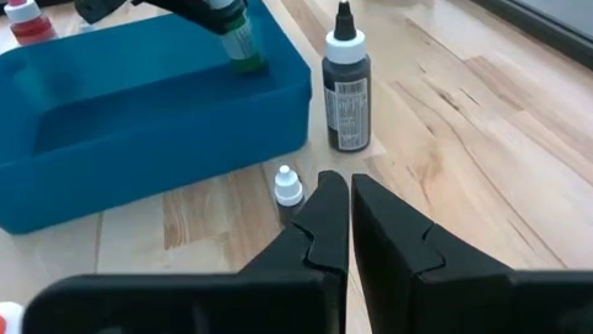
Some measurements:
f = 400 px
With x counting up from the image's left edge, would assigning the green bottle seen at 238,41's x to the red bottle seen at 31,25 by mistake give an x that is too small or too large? too large
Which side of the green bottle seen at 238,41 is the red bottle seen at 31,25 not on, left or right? right
